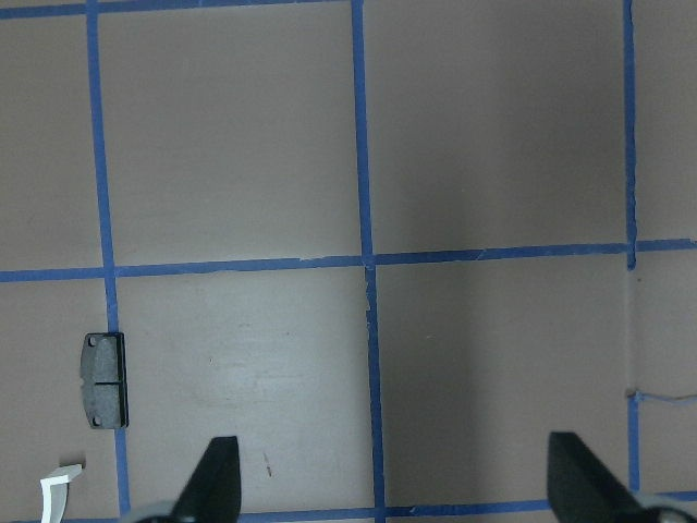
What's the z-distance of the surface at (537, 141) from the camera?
About 45 cm from the camera.
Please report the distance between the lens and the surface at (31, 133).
Its depth is about 45 cm.
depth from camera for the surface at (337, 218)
It's roughly 46 cm from the lens.
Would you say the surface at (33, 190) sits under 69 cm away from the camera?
Yes
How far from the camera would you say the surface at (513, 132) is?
Approximately 45 cm.
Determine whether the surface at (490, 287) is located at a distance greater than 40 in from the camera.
No
